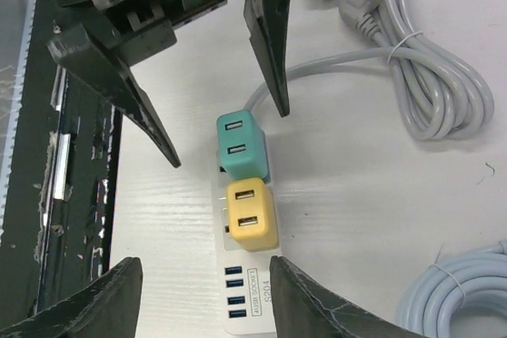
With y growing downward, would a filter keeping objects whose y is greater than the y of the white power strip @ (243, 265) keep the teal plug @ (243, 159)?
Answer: no
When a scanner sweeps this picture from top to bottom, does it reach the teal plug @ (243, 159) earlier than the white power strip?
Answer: yes
